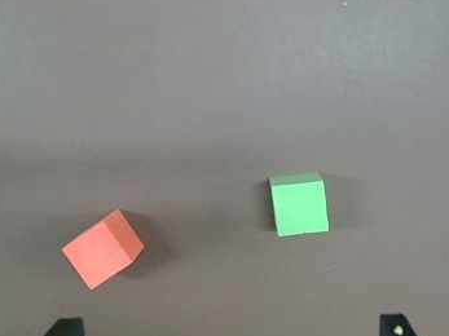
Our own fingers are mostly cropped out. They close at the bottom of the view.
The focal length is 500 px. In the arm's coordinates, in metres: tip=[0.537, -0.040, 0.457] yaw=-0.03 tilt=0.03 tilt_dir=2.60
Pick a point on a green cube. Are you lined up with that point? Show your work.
Green cube: at (299, 202)
Where the gripper would land: (265, 151)
Error right in the image ≈ 0.039 m
Error up in the image ≈ -0.050 m
Image right, in the arm's axes = (cos(yaw), sin(yaw)) = (cos(-0.03), sin(-0.03)) = (1.000, -0.030)
Image up, in the arm's axes = (-sin(yaw), cos(yaw)) = (0.030, 1.000)
Move = error right × image right + error up × image up = 0.039 × (1.000, -0.030) + (-0.050) × (0.030, 1.000) = (0.037, -0.051) m
New position = tip + move = (0.537, -0.040) + (0.037, -0.051) = (0.574, -0.091) m
Distance to move = √(0.037² + (-0.051)²) = 0.063 m
Lined up (within 0.02 m)? 0.063 ≥ 0.02, so no
